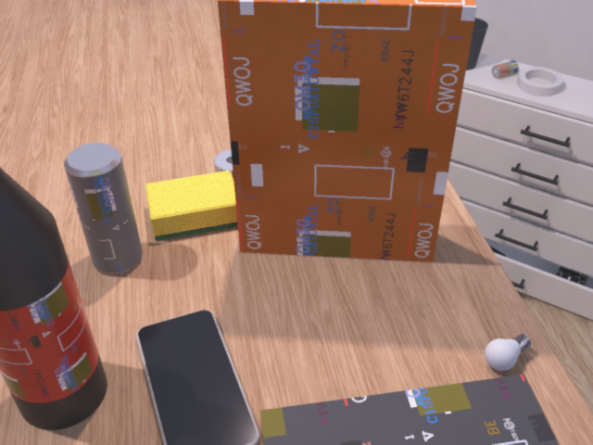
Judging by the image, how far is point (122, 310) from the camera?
2.182ft

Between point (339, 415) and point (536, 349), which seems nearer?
point (339, 415)

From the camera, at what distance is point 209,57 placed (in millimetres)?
1062

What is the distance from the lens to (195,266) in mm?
710

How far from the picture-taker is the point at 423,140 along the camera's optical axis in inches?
24.07

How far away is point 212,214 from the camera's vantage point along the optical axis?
2.413 feet

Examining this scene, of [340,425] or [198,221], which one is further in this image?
[198,221]

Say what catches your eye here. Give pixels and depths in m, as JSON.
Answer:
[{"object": "sponge", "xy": [192, 205], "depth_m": 0.733}, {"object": "can", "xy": [104, 207], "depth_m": 0.640}]

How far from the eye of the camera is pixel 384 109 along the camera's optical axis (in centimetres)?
59.4

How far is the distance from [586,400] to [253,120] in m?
1.422

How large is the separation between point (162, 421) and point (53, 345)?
4.59 inches

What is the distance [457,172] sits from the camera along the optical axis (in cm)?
187.0

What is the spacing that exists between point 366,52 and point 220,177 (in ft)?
0.890

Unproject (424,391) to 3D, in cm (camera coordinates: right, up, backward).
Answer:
(11.0, -14.5, -57.6)

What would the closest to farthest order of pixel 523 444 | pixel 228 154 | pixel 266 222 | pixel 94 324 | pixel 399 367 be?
pixel 523 444 < pixel 399 367 < pixel 94 324 < pixel 266 222 < pixel 228 154

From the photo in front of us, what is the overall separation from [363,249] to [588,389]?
1267mm

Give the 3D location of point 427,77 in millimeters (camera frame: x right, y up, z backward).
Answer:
(111, 123, -570)

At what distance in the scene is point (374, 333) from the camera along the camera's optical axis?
640mm
